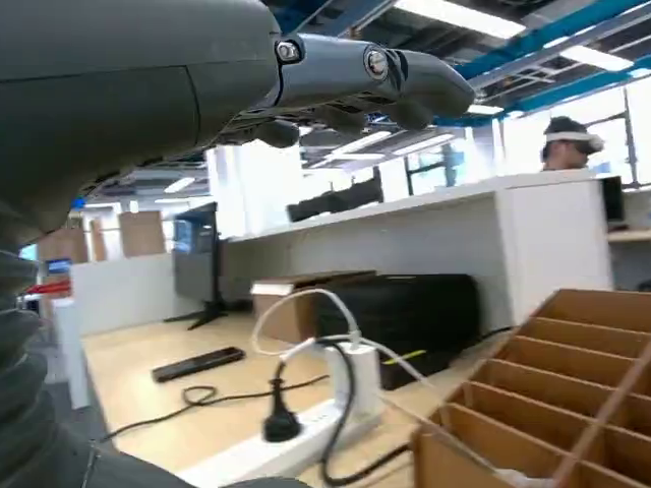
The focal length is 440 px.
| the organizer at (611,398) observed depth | 23 centimetres. |
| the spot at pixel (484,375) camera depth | 31 centimetres. |
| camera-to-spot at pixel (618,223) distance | 248 centimetres. |
